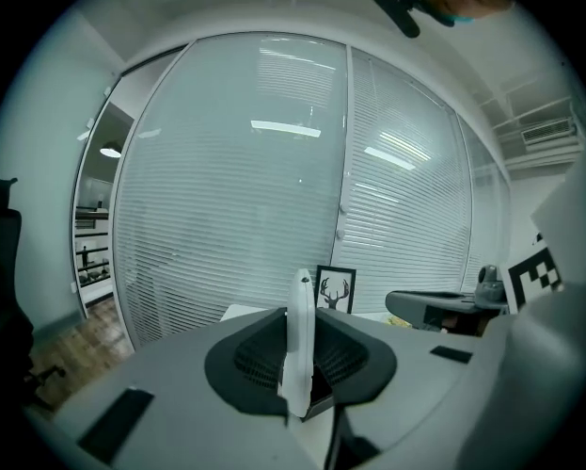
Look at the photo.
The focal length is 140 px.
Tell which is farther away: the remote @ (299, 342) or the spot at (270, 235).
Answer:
The spot at (270, 235)
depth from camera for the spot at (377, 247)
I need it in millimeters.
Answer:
534 mm
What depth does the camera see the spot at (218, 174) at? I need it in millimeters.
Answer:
476 mm
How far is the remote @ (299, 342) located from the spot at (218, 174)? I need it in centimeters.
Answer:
57.0 cm
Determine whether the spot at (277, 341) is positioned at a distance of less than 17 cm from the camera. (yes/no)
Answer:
Yes
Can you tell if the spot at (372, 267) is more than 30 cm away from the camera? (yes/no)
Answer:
Yes
